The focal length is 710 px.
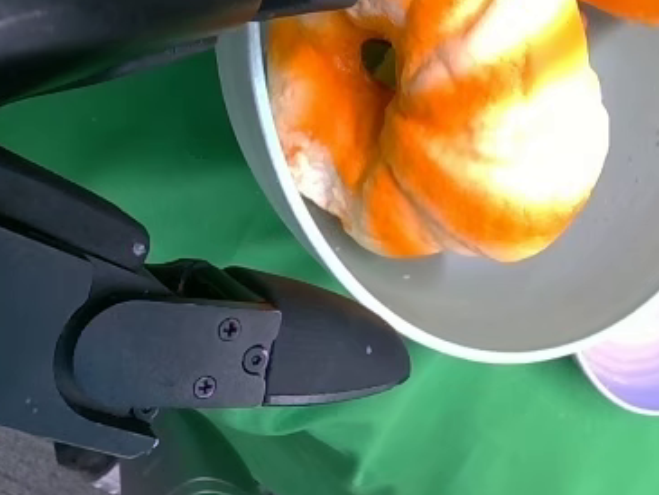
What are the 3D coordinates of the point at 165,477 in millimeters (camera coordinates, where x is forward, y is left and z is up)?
(492, 114, -159)

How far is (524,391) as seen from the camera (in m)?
0.36

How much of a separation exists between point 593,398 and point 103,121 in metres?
0.29

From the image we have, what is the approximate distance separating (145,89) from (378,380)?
150 millimetres

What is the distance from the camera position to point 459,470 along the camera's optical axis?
0.34m

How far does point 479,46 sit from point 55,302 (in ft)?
0.38

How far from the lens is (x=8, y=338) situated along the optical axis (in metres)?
0.09

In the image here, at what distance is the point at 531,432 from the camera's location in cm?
36.4

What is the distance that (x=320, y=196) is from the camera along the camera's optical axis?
0.19 meters

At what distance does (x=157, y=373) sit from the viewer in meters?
0.10

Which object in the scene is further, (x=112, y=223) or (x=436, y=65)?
(x=436, y=65)

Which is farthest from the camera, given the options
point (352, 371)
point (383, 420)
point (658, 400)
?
point (658, 400)

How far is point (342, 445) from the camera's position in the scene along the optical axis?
301 mm

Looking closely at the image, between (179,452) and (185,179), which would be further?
(179,452)

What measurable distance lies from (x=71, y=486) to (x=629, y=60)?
1020mm

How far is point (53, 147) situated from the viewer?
223 millimetres

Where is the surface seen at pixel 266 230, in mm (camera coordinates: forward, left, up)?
(268, 24, 7)

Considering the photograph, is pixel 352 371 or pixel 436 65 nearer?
pixel 352 371

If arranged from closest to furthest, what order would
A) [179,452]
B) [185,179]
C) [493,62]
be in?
[493,62]
[185,179]
[179,452]

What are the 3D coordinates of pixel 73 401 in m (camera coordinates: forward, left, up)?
(0.095, 0.035, -0.021)

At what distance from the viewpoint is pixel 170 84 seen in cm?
23.8

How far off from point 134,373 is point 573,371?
12.41 inches
